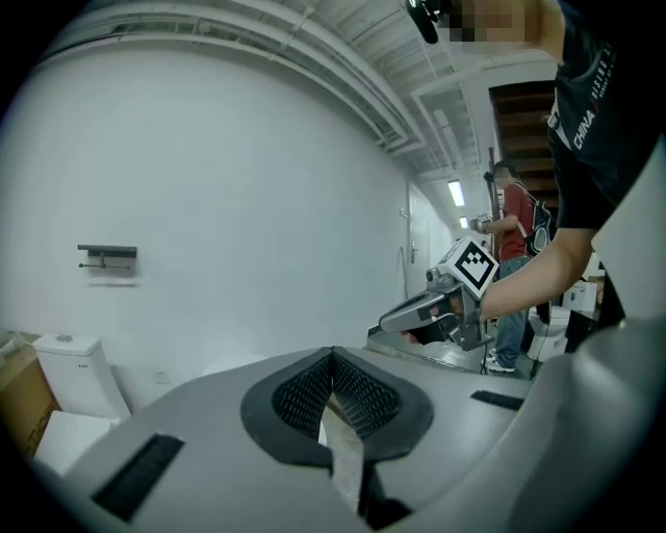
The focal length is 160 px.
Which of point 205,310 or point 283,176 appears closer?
point 205,310

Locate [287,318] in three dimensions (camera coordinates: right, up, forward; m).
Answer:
(-0.287, -0.327, 0.977)

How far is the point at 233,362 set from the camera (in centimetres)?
67.3

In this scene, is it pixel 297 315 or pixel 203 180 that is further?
pixel 297 315

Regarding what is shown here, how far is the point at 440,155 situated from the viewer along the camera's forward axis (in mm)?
1759

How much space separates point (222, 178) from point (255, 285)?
2.050ft

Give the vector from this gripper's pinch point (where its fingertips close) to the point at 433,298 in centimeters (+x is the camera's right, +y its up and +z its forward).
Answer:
(13.4, 1.1, 8.6)

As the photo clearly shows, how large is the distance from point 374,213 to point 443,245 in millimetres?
3308

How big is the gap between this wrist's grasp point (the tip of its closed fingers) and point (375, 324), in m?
1.71

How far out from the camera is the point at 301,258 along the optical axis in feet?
3.38

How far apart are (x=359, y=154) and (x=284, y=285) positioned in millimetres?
1460

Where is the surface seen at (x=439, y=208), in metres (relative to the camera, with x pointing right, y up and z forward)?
(2.759, 1.520, 3.428)

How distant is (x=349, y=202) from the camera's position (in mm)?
1312

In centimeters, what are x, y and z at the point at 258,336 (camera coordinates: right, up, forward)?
(-43.9, -41.4, 85.1)

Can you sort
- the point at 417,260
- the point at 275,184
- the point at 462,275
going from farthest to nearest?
the point at 417,260 → the point at 275,184 → the point at 462,275

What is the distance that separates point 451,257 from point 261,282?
890mm

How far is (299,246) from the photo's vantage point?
3.341 ft

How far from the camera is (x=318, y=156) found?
1.08 meters

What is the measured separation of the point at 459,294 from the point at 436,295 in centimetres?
3.2

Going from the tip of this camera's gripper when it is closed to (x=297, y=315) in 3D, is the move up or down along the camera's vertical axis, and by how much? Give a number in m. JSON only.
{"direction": "down", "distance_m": 0.272}

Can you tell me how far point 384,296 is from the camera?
5.705ft

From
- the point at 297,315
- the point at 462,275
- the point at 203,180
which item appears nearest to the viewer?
the point at 462,275

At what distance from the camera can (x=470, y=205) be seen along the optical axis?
3.07 meters

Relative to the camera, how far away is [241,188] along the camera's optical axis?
2.474ft

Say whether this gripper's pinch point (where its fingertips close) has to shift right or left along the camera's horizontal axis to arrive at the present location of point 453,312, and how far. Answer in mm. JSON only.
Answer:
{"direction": "right", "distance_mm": 169}

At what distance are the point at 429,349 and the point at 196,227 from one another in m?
1.98

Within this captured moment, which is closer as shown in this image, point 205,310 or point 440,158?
point 205,310
